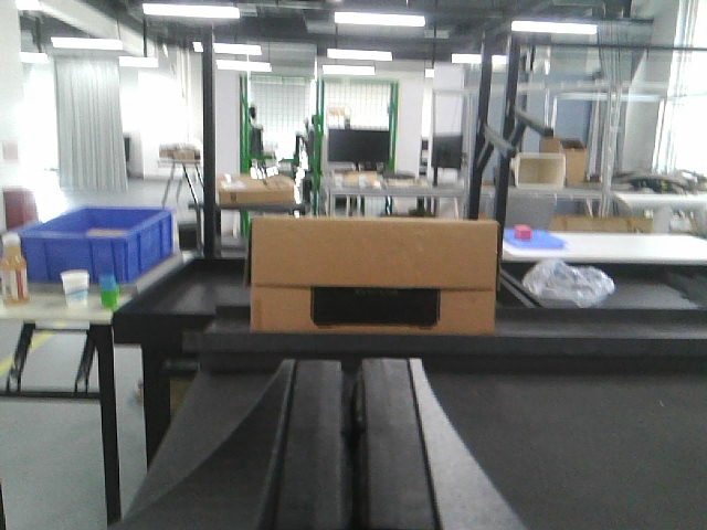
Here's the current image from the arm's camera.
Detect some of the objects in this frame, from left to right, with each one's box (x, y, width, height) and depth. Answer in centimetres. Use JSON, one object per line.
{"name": "blue plastic crate", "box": [19, 206, 154, 77], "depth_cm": 149.0}
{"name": "white paper cup", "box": [61, 269, 28, 37], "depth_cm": 140.8}
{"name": "brown cardboard box", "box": [251, 216, 247, 119], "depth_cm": 99.6}
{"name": "red object", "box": [514, 224, 18, 17], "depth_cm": 235.6}
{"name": "clear plastic bag", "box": [523, 259, 92, 49], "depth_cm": 175.8}

